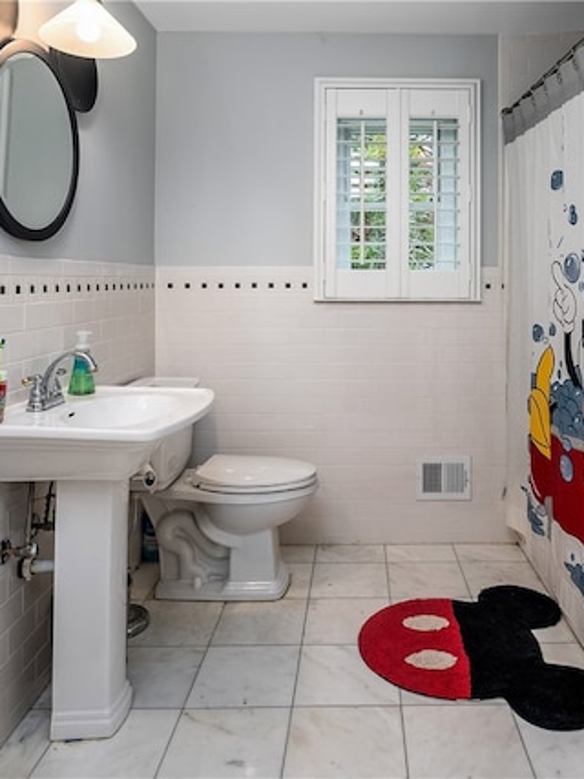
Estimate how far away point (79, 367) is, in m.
2.010
